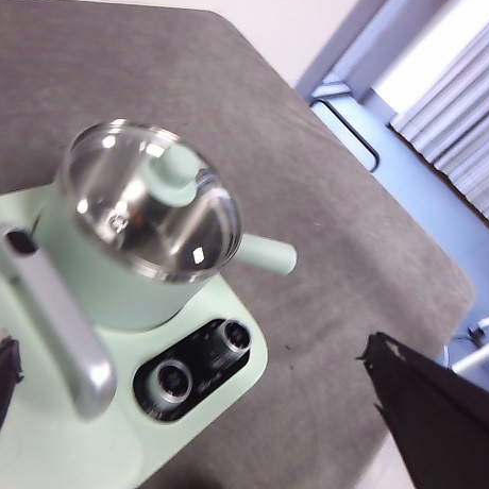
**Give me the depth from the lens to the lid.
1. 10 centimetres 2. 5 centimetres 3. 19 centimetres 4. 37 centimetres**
4.

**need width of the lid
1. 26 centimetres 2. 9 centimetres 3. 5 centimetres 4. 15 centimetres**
4.

